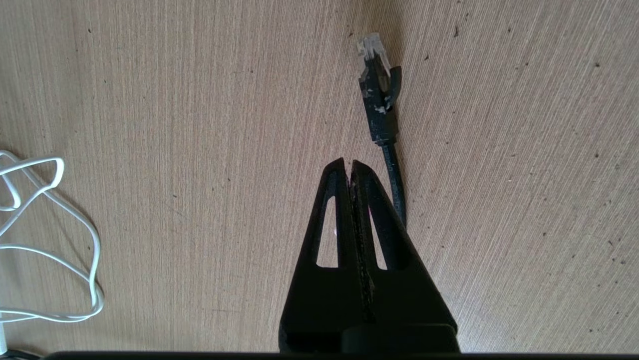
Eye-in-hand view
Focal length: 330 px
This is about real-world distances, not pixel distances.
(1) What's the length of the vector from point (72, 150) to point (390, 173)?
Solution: 0.182 m
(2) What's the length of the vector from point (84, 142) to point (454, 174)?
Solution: 0.197 m
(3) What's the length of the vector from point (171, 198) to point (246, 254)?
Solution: 0.052 m
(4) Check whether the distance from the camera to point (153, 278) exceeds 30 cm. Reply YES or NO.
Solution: NO
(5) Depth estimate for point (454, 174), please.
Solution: 0.134 m
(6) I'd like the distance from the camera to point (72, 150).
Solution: 0.188 m
